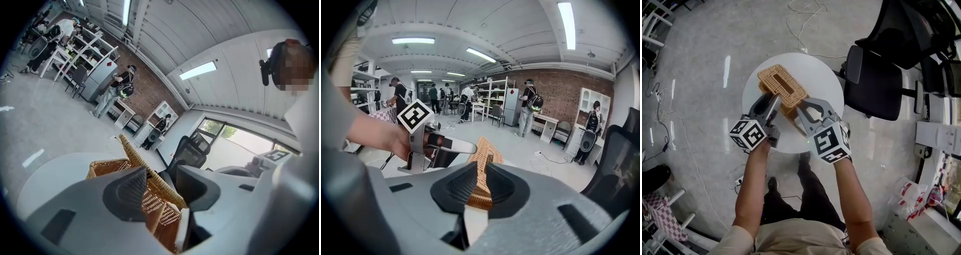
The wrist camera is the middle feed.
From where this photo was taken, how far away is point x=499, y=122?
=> Its depth is about 2838 mm.
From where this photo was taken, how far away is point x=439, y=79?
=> Its depth is about 5282 mm.
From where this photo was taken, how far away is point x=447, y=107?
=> Its depth is about 3838 mm.
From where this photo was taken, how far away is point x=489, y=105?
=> Its depth is about 3883 mm.
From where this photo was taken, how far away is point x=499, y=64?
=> Its depth is about 2905 mm.
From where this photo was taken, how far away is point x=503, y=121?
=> Its depth is about 3247 mm.
